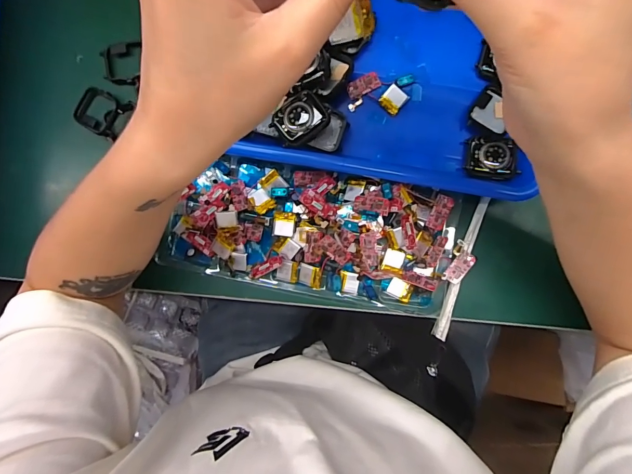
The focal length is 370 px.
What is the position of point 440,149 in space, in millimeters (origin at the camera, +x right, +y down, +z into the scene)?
(109, -76, 322)

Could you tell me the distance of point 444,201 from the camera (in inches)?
12.40

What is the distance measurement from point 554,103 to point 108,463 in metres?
0.291

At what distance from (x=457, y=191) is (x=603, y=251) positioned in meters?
0.120

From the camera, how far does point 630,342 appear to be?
257 mm

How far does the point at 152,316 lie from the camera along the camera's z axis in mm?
882

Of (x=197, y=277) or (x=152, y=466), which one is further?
(x=197, y=277)

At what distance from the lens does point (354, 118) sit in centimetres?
32.3

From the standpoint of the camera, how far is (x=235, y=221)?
0.332 metres

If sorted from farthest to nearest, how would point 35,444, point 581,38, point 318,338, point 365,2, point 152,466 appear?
point 318,338 > point 152,466 > point 35,444 > point 365,2 > point 581,38

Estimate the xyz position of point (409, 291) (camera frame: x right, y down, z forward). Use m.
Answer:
(0.082, 0.048, 0.325)

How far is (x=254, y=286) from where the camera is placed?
1.125 feet

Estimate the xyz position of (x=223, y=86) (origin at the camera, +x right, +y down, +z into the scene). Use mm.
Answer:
(-34, -55, 137)

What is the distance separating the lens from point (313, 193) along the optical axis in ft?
1.064

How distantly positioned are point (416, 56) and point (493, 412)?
28.24 inches

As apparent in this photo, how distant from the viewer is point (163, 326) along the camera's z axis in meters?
0.882

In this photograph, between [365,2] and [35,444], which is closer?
[365,2]

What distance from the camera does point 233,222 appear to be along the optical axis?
0.332m

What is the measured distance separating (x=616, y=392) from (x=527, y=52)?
23.3cm

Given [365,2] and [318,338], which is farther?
[318,338]

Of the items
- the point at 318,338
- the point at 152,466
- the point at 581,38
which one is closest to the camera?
the point at 581,38

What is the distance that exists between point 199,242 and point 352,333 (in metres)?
0.221

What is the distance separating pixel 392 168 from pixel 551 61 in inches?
7.69
